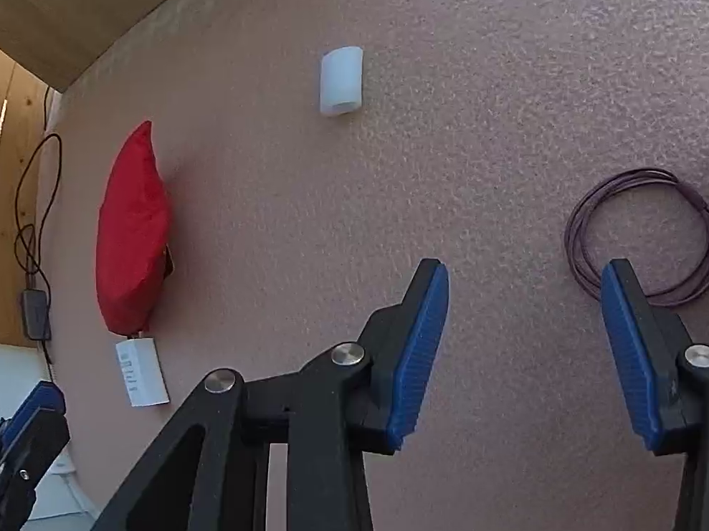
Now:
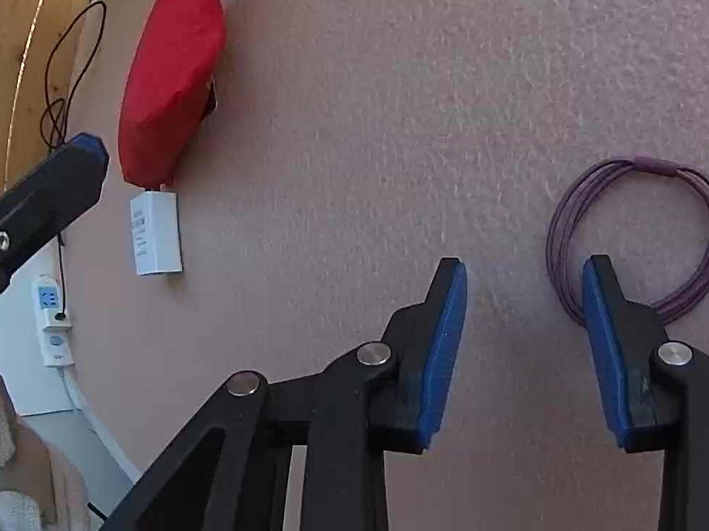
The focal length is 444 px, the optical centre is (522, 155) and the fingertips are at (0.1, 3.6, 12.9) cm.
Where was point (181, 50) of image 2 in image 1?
[137, 235]
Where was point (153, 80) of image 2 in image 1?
[119, 265]
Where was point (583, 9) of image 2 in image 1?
[431, 209]
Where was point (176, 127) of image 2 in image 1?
[145, 293]
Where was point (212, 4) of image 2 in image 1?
[155, 187]
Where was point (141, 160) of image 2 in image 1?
[120, 318]
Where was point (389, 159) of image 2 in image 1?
[310, 328]
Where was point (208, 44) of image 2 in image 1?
[158, 228]
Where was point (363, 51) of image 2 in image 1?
[277, 238]
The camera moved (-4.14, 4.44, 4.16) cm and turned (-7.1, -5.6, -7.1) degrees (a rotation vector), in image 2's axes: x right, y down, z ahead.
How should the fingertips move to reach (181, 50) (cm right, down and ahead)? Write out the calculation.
Same point in image 1: (137, 235)
Lens distortion: too large to triangulate
Depth by eye: about 15.9 cm
Right of the camera: about -16.1 cm
Down from the camera: about -5.0 cm
Offset = (right, down, depth) - fingertips = (-16.1, -5.0, 15.9) - (0.1, 3.6, 12.9) = (-16.2, -8.6, 3.0) cm
Would closing now pinch that exact spot? no
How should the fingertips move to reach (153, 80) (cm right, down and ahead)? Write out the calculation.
Same point in image 1: (119, 265)
Lens distortion: too large to triangulate
Depth by eye: about 15.6 cm
Right of the camera: about -17.8 cm
Down from the camera: about -3.6 cm
Offset = (right, down, depth) - fingertips = (-17.8, -3.6, 15.6) - (0.1, 3.6, 12.9) = (-17.9, -7.2, 2.7) cm
Would closing now pinch that exact spot? no
